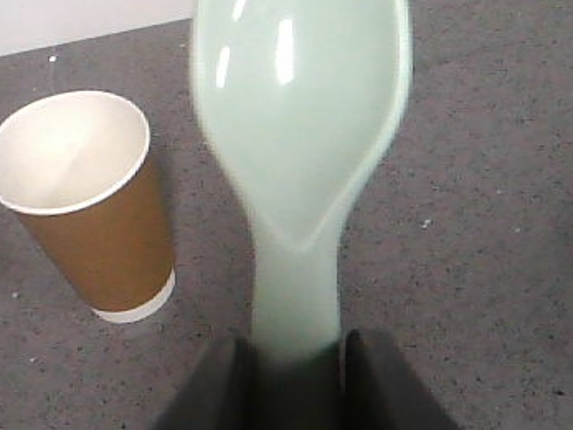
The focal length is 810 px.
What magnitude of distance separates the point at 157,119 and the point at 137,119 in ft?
0.608

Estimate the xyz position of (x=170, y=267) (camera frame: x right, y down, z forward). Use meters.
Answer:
(-0.072, 0.032, 0.506)

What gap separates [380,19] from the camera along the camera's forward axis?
5.78 inches

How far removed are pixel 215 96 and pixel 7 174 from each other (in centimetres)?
31.6

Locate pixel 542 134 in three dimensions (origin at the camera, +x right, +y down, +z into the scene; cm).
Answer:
(17.9, -5.6, 56.6)

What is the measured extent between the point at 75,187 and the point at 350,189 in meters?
0.377

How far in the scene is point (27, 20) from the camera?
0.674 m

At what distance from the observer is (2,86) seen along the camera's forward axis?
26.22 inches

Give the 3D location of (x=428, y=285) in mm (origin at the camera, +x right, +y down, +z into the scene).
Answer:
(87, 43, 500)

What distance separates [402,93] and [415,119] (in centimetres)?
45.9

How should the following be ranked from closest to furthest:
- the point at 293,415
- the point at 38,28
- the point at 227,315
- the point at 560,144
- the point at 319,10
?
1. the point at 293,415
2. the point at 319,10
3. the point at 227,315
4. the point at 560,144
5. the point at 38,28

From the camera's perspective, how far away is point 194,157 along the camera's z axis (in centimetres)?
59.3

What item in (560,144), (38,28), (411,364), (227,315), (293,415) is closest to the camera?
(293,415)

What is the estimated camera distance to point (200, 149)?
1.958 ft

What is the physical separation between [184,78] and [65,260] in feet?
0.804

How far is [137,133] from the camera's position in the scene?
440 millimetres

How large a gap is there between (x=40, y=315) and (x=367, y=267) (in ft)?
0.685

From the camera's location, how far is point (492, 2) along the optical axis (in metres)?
0.662

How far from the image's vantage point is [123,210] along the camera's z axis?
41.9 centimetres

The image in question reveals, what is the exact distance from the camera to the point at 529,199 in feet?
1.743

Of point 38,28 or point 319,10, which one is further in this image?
point 38,28

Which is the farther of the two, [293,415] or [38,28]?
[38,28]

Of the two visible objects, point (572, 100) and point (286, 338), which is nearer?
point (286, 338)
